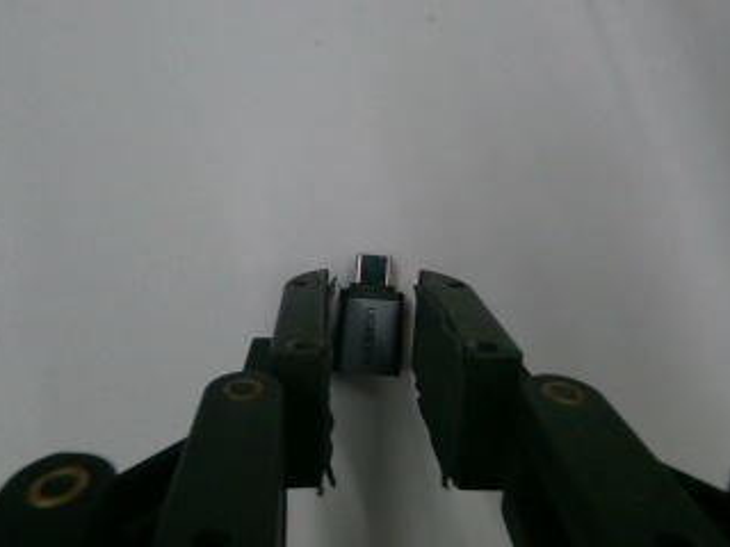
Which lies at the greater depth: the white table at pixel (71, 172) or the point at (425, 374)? the white table at pixel (71, 172)
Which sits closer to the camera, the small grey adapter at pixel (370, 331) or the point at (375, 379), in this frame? the small grey adapter at pixel (370, 331)
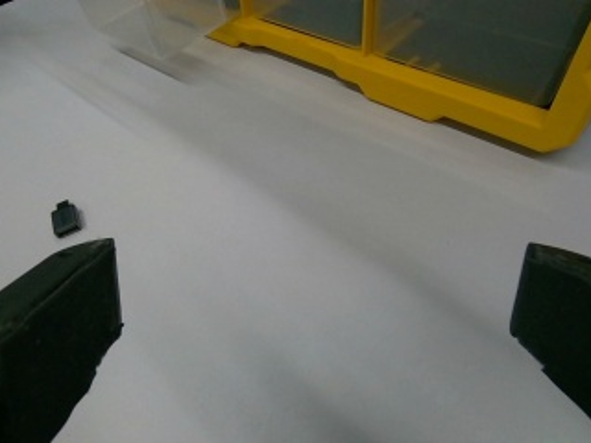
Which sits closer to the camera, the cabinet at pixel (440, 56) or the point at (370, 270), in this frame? the point at (370, 270)
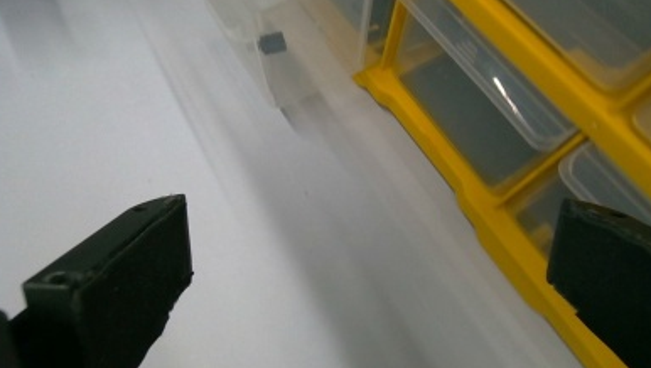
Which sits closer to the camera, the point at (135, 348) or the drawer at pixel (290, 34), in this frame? the point at (135, 348)
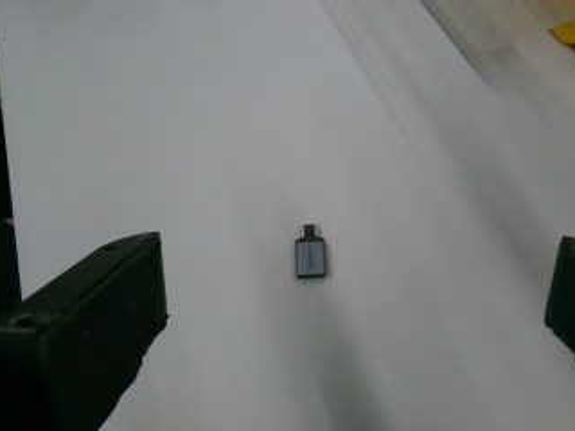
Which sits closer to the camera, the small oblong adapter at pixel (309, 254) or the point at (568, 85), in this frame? the small oblong adapter at pixel (309, 254)
